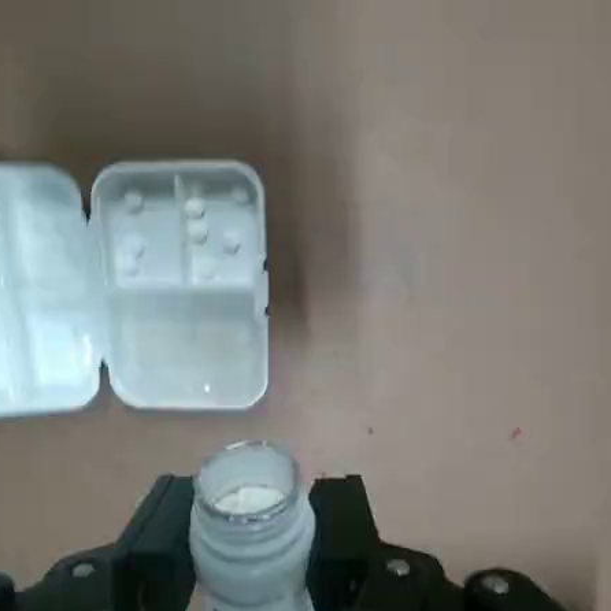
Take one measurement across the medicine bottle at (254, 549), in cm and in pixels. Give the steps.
Real size ≈ 2.6 cm
Edges: (191, 549), (311, 549)
Size in the image = 311 − 191 = 120 px
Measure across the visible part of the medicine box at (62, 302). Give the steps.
Real size ≈ 10.8 cm
Edges: (61, 171), (63, 410)
Size in the image = √((63 − 61)² + (410 − 171)²) = 239 px
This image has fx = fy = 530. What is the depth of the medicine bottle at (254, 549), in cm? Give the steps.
Distance = focal length × real size ÷ size in the image = 530 × 2.6 ÷ 120 = 11.5 cm
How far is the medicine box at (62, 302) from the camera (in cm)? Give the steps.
Distance = focal length × real size ÷ size in the image = 530 × 10.8 ÷ 239 = 23.9 cm
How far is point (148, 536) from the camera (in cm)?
11.5
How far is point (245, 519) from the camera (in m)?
0.108
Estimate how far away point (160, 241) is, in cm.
23.3
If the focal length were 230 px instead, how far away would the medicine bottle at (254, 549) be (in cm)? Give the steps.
Distance = focal length × real size ÷ size in the image = 230 × 2.6 ÷ 120 = 5.0 cm
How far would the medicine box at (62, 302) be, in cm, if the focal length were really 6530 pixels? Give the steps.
Distance = focal length × real size ÷ size in the image = 6530 × 10.8 ÷ 239 = 295.1 cm
